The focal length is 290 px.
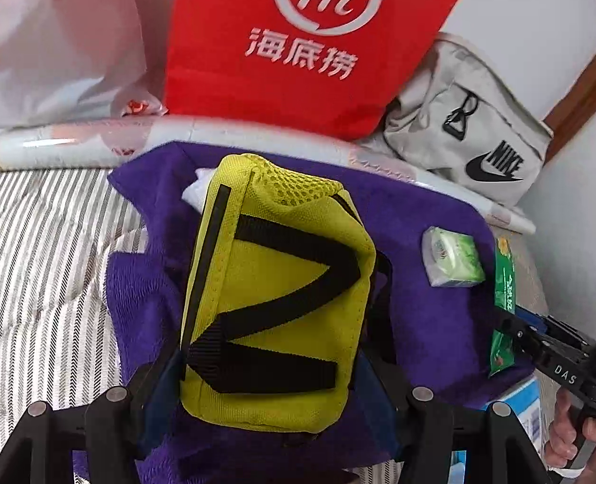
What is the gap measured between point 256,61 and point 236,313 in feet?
0.725

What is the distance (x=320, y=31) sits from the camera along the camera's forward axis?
196 mm

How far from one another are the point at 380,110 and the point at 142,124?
0.233 meters

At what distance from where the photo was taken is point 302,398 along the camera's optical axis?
0.094 m

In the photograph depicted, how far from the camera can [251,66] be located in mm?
219

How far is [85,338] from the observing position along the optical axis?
0.132 m

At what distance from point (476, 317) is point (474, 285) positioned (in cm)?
3.5

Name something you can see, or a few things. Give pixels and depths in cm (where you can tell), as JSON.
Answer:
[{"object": "white Miniso bag", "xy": [13, 42]}, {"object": "purple towel", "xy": [429, 311], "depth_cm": 23.9}, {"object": "rolled poster", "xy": [51, 148], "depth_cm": 15.1}, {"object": "red paper bag", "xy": [301, 28], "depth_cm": 19.2}, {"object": "small green tissue pack", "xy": [451, 257], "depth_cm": 25.0}]

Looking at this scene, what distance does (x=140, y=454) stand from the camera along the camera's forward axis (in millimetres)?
52

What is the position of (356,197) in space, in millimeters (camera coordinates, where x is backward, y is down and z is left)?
(-247, -38, -50)

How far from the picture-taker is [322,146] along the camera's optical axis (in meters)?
0.240

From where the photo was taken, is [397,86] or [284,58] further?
[397,86]

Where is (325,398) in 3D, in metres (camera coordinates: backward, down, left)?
(-0.095, 0.057, -0.011)

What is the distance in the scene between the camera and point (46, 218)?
0.502ft

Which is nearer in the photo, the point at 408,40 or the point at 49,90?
the point at 49,90

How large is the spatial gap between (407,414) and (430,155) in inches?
12.59

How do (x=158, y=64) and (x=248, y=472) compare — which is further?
(x=158, y=64)

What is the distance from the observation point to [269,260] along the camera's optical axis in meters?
0.092
